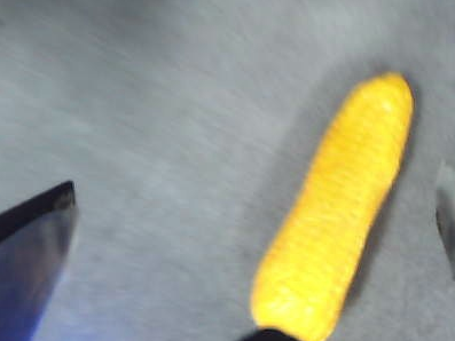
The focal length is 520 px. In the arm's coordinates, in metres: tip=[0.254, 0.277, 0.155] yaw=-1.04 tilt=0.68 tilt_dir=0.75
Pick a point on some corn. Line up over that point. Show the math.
Corn: at (307, 267)
Going straight down, the gripper lands at: (298, 220)
Offset right in the image ≈ 0.004 m
Offset up in the image ≈ -0.020 m
Image right, in the arm's axes = (cos(yaw), sin(yaw)) = (cos(-1.04), sin(-1.04)) = (0.506, -0.862)
Image up, in the arm's axes = (-sin(yaw), cos(yaw)) = (0.862, 0.506)
Move = offset right × image right + offset up × image up = 0.004 × (0.506, -0.862) + (-0.020) × (0.862, 0.506) = (-0.015, -0.014) m
Goal = tip + move = (0.254, 0.277) + (-0.015, -0.014) = (0.239, 0.263) m
Length of the move = √((-0.015)² + (-0.014)²) = 0.021 m
Lined up already (within 0.02 m)? 0.021 ≥ 0.02, so no
